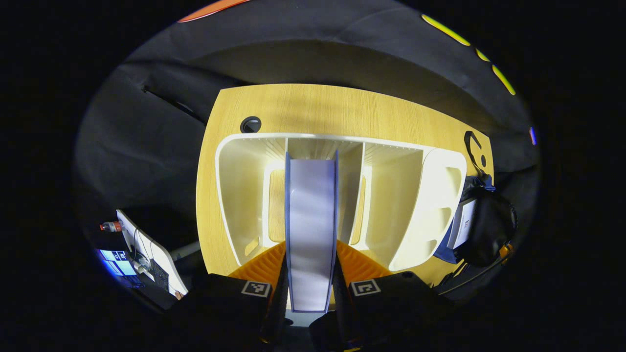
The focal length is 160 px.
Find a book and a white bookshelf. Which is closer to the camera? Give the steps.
Book: at (311, 220), depth ≈ 11.8 cm
White bookshelf: at (420, 205), depth ≈ 17.9 cm
Comparison: 11.8 < 17.9
Answer: book
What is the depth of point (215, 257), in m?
0.352
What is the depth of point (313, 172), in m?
0.121
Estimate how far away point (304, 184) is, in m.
0.121
